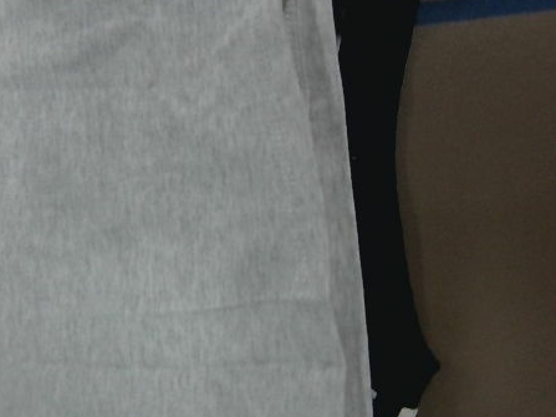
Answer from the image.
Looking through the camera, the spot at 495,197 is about 23.6 centimetres away.
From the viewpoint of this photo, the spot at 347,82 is 23.9 centimetres away.
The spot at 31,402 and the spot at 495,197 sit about 22.4 centimetres from each other.
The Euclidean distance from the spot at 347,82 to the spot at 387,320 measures 9.9 centimetres.
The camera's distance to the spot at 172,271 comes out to 25.2 centimetres.
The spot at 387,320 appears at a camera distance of 24.1 centimetres.
